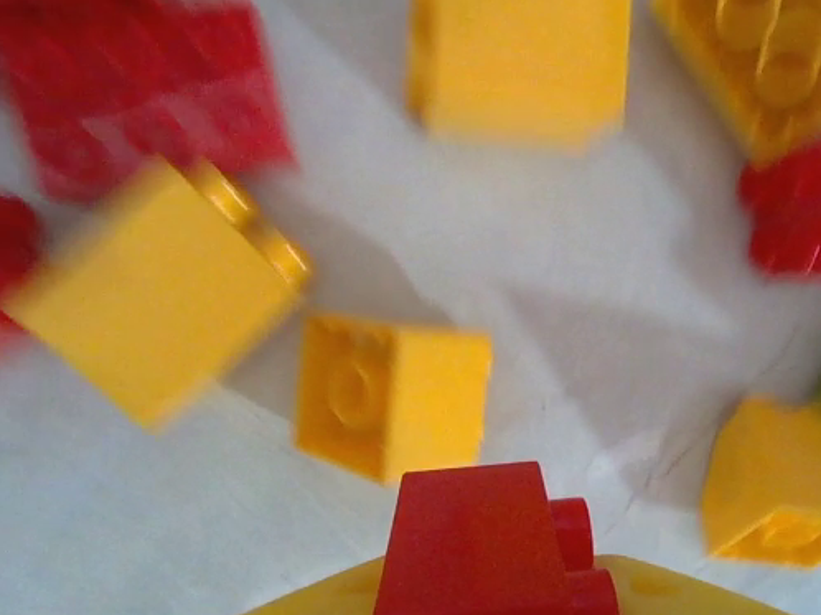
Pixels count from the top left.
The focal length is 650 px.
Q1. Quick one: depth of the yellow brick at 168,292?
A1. 0.117m

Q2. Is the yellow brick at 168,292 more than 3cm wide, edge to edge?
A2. yes

